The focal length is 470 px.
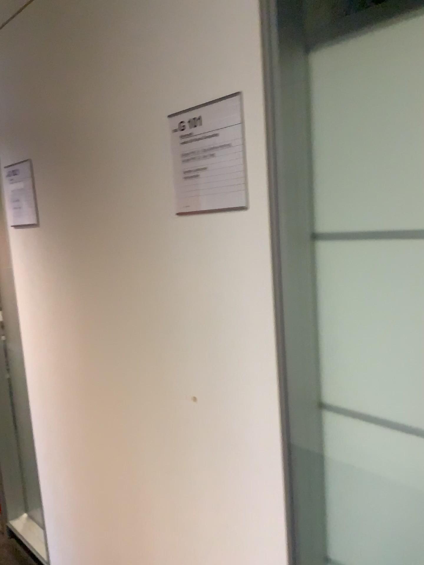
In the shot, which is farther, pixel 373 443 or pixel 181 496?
pixel 181 496

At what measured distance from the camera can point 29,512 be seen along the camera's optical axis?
7.50 ft

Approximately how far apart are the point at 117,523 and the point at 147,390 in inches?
21.1

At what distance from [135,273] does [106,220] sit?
0.18 meters

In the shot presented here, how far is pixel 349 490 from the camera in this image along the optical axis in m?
0.96

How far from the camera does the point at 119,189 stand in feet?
4.00

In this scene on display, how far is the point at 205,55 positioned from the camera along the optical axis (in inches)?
36.8

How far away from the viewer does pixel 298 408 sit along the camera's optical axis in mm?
937

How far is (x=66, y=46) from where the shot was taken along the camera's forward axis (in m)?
1.31

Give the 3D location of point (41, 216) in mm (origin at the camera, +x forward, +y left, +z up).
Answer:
(1560, 558, 198)

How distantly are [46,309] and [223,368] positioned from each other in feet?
2.79

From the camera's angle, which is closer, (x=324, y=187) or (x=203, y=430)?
(x=324, y=187)

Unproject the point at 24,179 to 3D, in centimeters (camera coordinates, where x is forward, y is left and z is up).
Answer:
(162, 64, 33)

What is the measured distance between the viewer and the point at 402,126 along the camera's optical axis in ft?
2.59

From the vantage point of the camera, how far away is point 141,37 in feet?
3.51

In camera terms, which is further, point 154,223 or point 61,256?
point 61,256

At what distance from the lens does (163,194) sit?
43.0 inches

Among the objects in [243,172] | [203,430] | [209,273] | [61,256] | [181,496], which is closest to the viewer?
[243,172]

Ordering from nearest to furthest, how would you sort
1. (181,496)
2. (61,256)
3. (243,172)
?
1. (243,172)
2. (181,496)
3. (61,256)

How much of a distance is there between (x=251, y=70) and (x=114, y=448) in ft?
3.65

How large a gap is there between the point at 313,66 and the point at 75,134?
2.39 feet

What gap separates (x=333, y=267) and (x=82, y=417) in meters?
1.03

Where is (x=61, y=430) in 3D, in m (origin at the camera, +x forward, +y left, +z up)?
(1.68, 0.53, -0.55)
